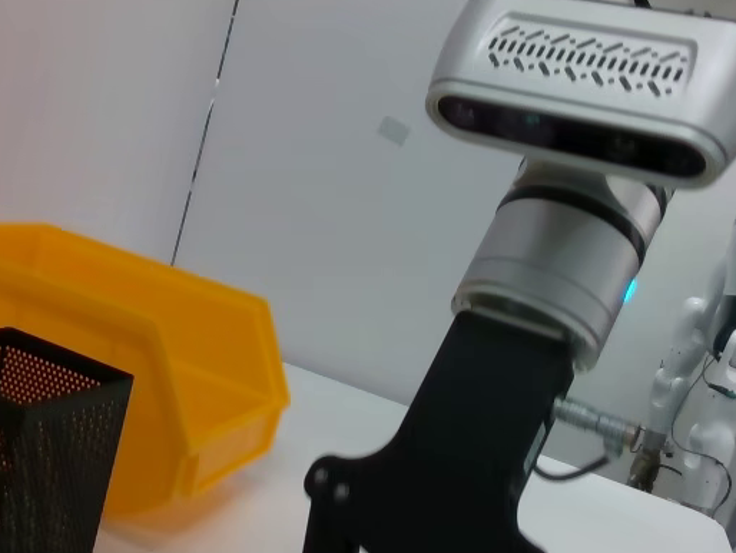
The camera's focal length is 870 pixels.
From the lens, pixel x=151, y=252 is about 89.9 centimeters away.
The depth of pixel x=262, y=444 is 55.7 centimeters.
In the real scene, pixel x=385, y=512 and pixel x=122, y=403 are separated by 14.1 centimeters, point to point.
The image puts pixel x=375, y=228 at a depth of 89.6 centimeters.
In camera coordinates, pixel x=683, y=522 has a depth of 76.5 centimeters.
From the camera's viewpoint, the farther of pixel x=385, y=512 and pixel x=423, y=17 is pixel x=423, y=17.
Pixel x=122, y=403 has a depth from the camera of 37.6 centimeters.
